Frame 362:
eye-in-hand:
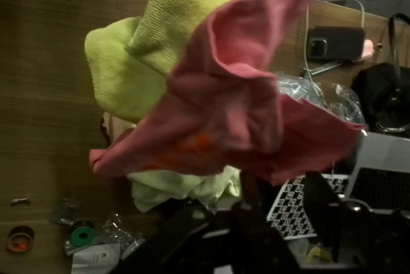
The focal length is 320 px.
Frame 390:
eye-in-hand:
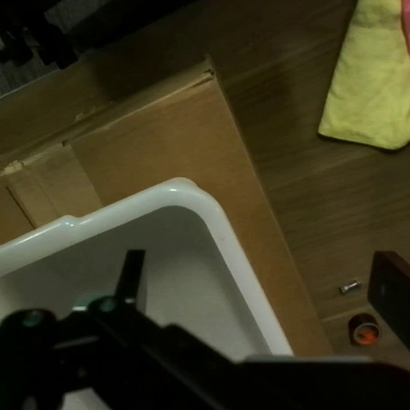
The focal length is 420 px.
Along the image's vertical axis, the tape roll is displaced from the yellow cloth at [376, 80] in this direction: down.
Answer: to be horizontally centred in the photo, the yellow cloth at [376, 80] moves left.
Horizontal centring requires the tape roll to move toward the left.
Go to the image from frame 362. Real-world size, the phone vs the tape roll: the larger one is the phone.
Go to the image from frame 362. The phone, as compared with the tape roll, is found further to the right in the image.
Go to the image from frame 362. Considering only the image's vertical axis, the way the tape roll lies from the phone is down.
